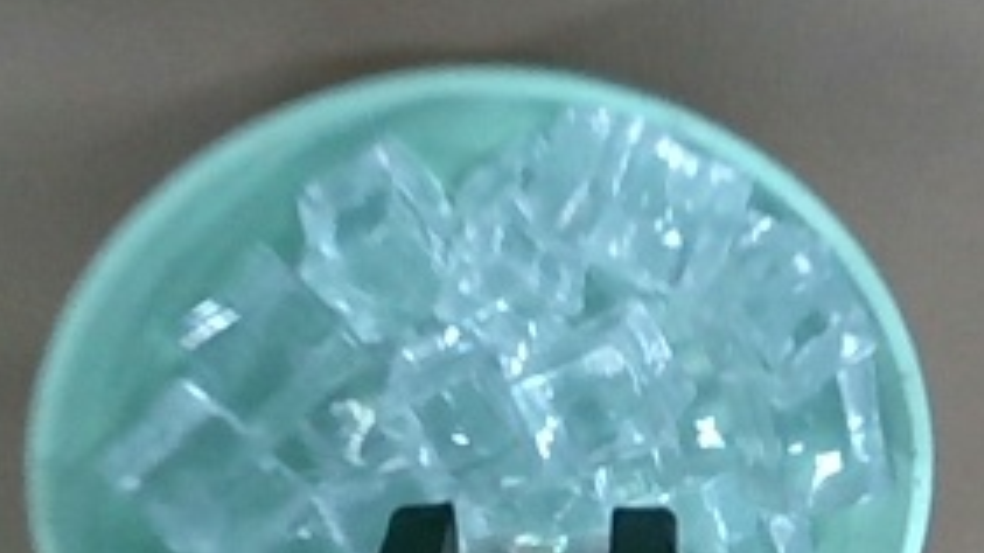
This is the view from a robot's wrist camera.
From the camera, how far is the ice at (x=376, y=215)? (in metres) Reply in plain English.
The estimated depth of the ice at (x=376, y=215) from the camera is 0.208 m.

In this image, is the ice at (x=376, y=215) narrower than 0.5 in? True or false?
false

